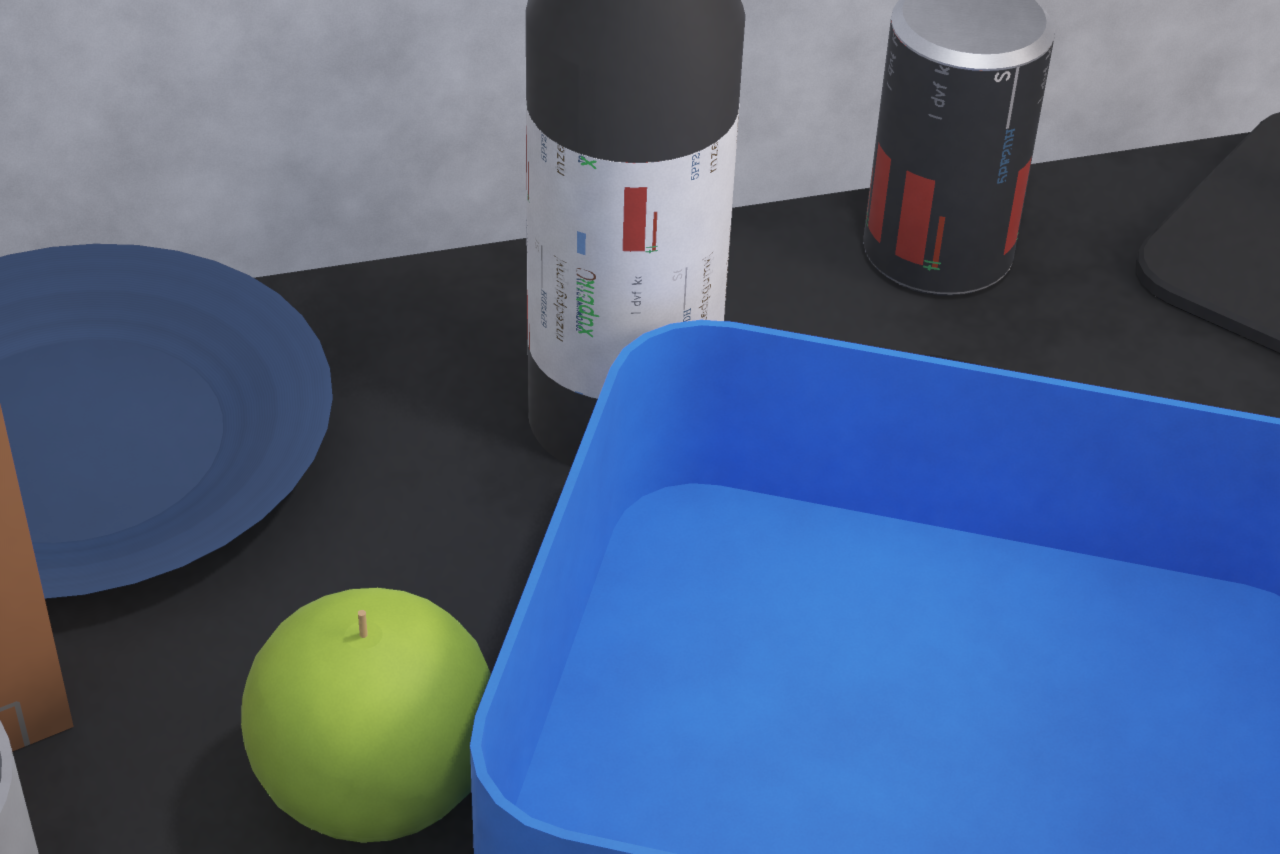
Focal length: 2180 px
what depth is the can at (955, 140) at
0.879 meters

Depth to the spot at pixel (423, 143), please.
1.182 meters

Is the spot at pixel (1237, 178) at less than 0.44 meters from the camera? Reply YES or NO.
NO

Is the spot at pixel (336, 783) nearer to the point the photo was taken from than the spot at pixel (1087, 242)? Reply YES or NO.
YES

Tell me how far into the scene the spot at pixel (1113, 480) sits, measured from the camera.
0.793 meters

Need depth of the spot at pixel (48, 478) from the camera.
0.833 meters

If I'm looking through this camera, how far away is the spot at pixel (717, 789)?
0.733 meters

